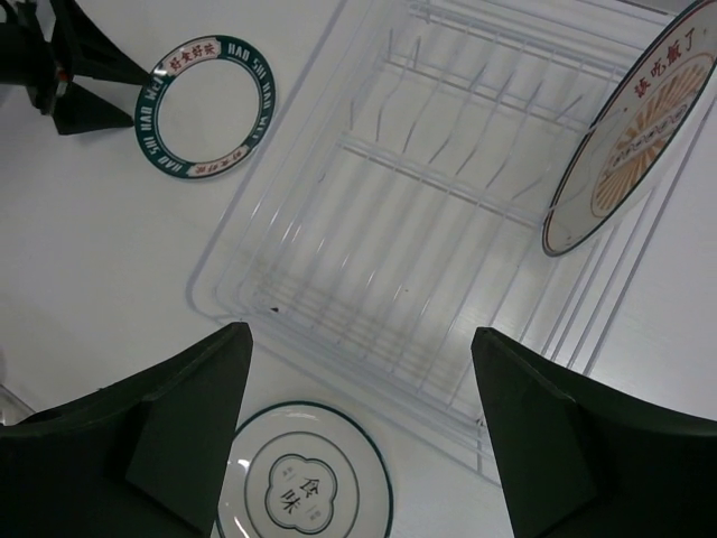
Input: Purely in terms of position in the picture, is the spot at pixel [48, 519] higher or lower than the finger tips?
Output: lower
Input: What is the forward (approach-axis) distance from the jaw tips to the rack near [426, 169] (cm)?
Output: 30.4
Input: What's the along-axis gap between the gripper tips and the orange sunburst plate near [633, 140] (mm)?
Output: 202
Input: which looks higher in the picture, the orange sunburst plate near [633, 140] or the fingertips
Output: the orange sunburst plate near [633, 140]
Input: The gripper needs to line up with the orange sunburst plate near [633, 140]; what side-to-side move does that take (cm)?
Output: right 20.2
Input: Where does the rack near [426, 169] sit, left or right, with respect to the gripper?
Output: right
